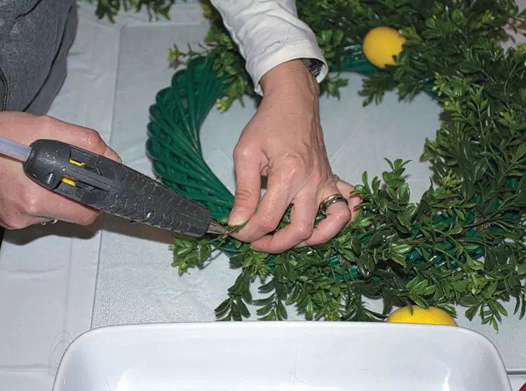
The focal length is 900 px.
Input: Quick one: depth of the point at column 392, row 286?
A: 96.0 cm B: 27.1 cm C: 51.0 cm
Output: A
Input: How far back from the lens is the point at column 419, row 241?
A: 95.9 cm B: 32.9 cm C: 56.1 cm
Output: A
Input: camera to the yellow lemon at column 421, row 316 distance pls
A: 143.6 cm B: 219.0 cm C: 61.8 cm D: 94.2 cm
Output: D
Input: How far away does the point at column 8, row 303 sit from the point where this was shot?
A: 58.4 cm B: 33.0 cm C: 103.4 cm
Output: C
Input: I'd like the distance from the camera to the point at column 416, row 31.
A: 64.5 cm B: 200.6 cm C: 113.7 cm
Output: C
